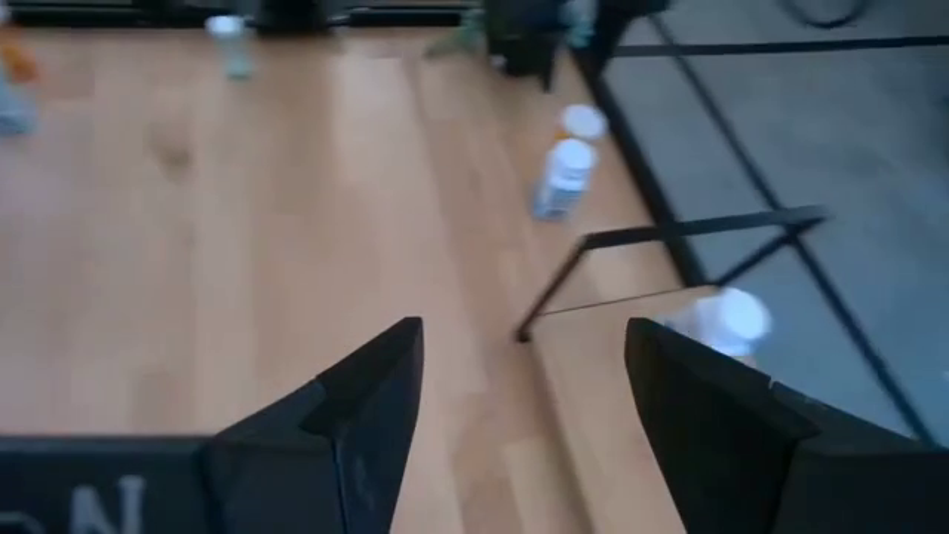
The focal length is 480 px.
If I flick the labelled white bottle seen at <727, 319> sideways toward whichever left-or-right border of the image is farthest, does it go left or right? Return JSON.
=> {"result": "left"}
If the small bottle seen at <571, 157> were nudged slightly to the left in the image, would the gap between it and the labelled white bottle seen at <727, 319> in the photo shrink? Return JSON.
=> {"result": "no"}
